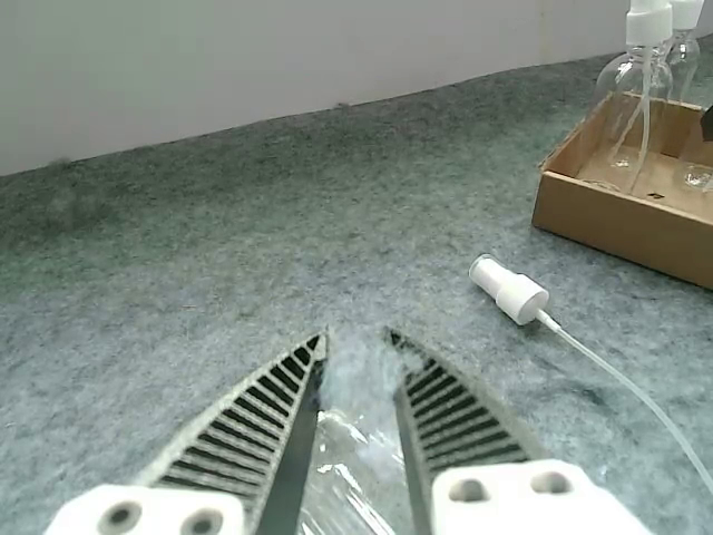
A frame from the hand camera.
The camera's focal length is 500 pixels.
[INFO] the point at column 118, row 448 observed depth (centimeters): 22.1
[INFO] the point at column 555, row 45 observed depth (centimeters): 53.2
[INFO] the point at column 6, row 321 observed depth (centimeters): 28.0
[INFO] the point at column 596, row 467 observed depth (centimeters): 20.9
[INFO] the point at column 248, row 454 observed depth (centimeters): 9.2
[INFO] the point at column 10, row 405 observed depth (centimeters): 23.9
